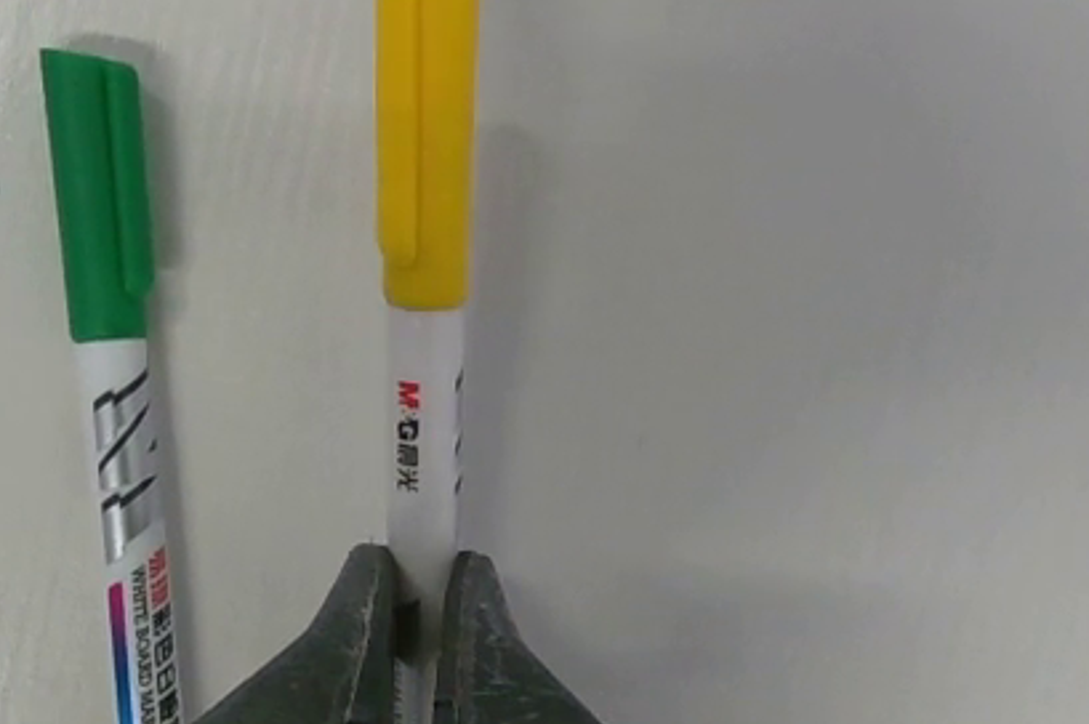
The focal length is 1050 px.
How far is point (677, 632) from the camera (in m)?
0.175
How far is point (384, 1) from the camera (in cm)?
11.9
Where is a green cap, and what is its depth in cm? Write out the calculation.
Position in the image: (91, 91)
Edges: (88, 57), (119, 337)
Span in the image = sqrt((119 - 88)^2 + (337 - 57)^2) = 282 px
Actual span ≈ 3.9 cm
Distance = focal length * actual span / span in the image = 1050 * 3.9 / 282 = 14.5 cm
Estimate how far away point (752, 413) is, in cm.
17.4
